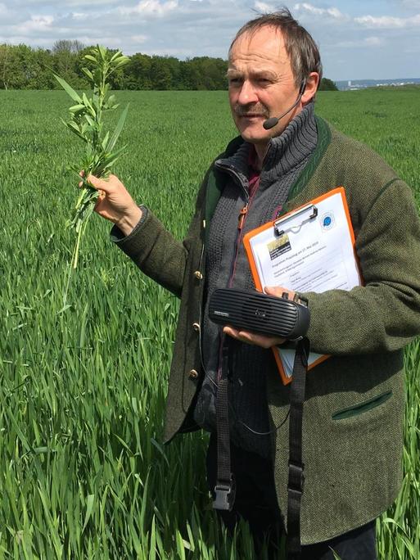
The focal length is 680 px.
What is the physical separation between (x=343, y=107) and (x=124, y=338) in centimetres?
3147

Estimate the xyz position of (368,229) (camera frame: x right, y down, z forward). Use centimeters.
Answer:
(32, -10, 136)

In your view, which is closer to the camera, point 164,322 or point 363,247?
point 363,247

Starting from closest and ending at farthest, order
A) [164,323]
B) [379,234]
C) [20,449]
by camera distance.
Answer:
[379,234] < [20,449] < [164,323]

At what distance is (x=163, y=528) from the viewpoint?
6.10 ft

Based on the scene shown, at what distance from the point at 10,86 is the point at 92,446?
6947cm

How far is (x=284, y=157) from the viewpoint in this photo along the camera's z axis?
1.50 metres

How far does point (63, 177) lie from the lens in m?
8.58

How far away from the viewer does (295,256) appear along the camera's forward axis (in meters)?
1.38

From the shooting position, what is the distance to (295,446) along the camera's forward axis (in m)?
1.39

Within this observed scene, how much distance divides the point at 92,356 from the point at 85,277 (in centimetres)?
130

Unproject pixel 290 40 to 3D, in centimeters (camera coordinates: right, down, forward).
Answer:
(18, -52, 149)

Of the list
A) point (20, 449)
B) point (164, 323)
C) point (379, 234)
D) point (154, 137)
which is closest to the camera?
point (379, 234)

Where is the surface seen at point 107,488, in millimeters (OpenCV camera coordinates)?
(-270, 550, 1801)

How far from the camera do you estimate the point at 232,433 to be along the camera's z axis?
162cm

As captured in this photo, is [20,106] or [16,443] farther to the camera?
[20,106]

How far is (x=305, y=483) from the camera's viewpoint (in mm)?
1452

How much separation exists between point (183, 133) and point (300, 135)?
640 inches

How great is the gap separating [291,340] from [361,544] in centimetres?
55

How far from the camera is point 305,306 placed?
1.31m

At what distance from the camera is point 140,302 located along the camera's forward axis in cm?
343

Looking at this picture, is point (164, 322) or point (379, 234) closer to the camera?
point (379, 234)

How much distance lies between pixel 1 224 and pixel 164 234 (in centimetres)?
393
